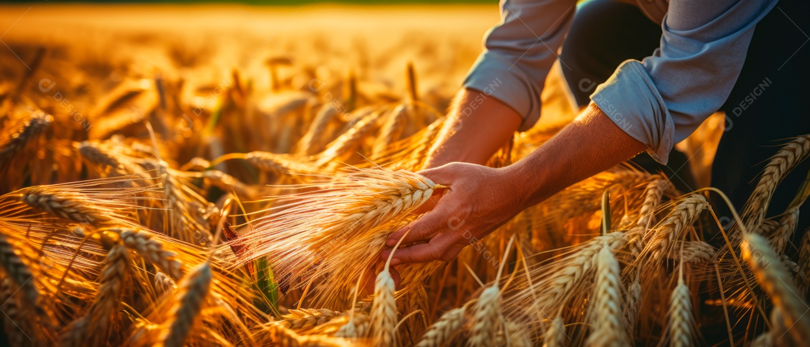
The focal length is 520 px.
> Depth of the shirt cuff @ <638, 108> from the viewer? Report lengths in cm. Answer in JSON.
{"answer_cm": 54.6}
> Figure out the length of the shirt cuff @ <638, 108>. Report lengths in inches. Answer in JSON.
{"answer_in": 4.3}
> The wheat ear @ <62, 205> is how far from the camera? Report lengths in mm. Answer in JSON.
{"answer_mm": 518}
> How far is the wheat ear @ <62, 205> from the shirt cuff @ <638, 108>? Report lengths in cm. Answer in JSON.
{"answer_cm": 59.5}
